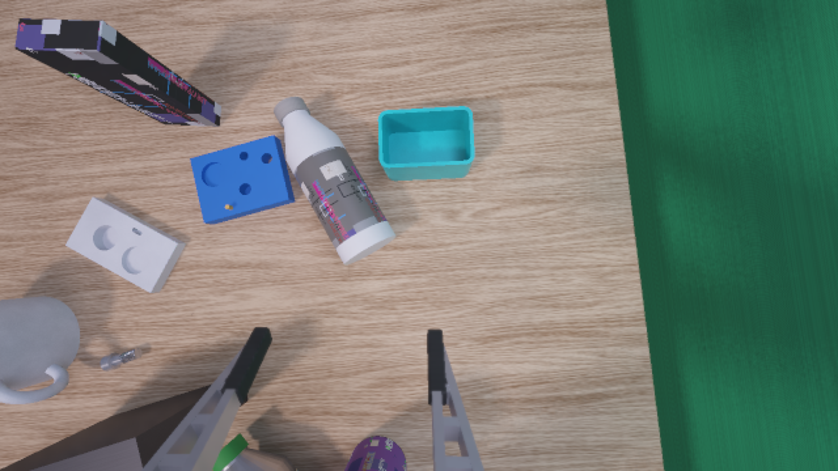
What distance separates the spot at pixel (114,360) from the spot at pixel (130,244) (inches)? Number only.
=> 4.4
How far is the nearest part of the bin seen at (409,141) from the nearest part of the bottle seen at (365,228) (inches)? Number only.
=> 0.8
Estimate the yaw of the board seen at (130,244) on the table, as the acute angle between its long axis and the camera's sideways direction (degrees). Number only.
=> 27
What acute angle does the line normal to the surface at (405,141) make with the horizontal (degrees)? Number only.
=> 90
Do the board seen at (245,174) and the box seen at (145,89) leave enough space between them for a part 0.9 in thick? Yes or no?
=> Yes
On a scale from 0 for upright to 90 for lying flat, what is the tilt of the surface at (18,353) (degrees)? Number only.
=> 0
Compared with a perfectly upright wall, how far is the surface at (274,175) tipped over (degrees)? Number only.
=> 90
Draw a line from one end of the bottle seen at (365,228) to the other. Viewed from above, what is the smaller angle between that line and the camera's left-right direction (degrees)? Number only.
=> 60
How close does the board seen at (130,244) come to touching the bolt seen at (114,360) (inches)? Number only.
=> 2.2
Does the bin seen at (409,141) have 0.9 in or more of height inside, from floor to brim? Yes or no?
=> Yes
